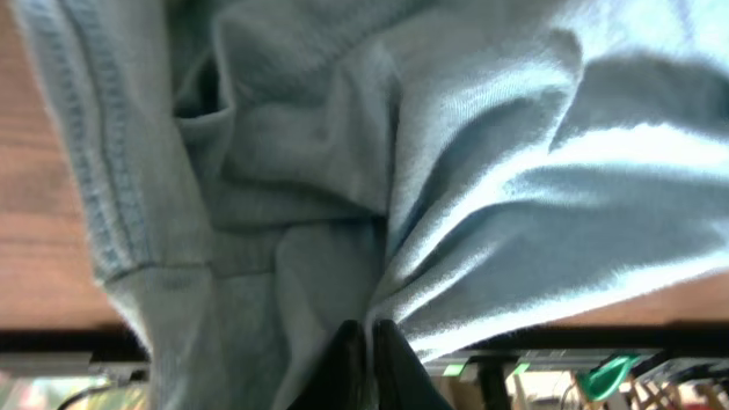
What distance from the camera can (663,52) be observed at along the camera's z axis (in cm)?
14.0

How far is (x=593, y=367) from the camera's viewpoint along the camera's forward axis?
350 millimetres

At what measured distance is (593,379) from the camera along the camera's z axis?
1.166ft

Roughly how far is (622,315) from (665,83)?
24.5cm

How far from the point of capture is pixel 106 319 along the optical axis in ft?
1.01

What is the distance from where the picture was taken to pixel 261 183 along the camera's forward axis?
158 millimetres

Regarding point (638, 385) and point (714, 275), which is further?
point (638, 385)

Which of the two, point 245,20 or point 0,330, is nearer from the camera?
point 245,20

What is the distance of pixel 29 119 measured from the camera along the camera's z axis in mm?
163

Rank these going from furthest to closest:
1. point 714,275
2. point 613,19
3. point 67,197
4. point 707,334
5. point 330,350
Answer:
1. point 707,334
2. point 714,275
3. point 67,197
4. point 613,19
5. point 330,350

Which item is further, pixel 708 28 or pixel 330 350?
pixel 708 28

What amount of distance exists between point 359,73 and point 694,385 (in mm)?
454

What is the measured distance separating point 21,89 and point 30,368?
297 mm

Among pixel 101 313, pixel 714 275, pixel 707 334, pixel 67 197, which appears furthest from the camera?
pixel 707 334

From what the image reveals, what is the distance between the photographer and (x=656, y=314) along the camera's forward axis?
31.6 centimetres

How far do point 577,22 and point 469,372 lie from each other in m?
0.31

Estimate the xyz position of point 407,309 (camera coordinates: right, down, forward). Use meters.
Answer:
(0.015, 0.038, 0.135)

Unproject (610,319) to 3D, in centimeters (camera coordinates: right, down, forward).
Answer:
(21.3, 9.9, 32.1)

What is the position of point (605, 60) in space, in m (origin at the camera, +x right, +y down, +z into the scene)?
(0.091, -0.055, 0.140)

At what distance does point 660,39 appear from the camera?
0.446 feet

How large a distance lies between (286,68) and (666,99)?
152 mm

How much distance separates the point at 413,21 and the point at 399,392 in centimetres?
11.7

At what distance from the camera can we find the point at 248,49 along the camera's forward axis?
5.34 inches
